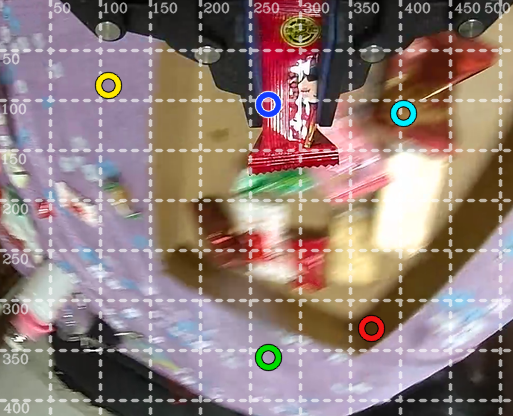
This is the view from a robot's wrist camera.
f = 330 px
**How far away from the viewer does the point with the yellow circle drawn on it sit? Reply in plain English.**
23.9 cm.

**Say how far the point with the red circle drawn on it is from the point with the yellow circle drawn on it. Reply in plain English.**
Around 31.0 cm, point to point.

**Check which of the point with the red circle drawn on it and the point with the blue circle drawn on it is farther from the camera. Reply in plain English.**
It's the point with the red circle drawn on it.

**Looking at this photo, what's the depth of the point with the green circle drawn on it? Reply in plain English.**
Estimated at 40.5 cm.

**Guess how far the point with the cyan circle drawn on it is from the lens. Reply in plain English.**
Looks like 13.6 cm.

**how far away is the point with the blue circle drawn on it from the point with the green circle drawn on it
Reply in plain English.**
About 38.0 cm.

